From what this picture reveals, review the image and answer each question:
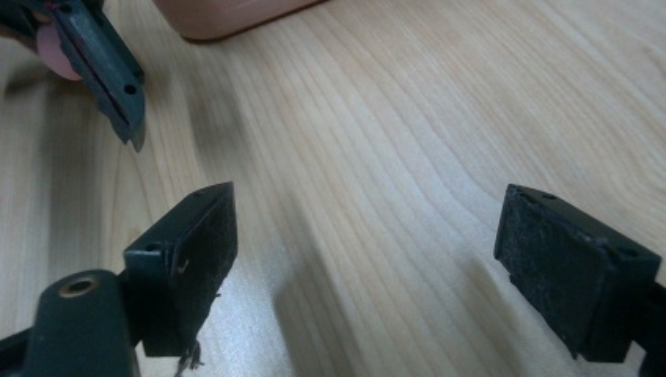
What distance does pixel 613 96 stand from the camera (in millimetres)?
137

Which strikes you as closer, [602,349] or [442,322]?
[602,349]

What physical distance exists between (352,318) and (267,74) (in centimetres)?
12.0

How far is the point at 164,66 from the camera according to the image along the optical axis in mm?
181

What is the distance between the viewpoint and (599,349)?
6.5cm

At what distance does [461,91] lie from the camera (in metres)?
0.148

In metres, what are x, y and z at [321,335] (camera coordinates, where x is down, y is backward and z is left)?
(0.046, -0.108, 0.003)

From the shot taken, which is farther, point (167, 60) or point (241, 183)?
point (167, 60)

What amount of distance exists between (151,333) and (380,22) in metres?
0.170

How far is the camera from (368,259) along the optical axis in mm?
118

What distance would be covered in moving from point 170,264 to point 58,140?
150 mm

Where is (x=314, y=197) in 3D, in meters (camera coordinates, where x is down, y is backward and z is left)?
(0.003, -0.132, 0.006)

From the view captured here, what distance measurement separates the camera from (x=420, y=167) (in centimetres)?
13.3

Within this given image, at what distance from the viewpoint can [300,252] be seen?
122 millimetres

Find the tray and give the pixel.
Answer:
[228,16]

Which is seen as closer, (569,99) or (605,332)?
(605,332)

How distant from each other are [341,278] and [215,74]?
122 mm

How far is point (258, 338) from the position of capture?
0.110 meters
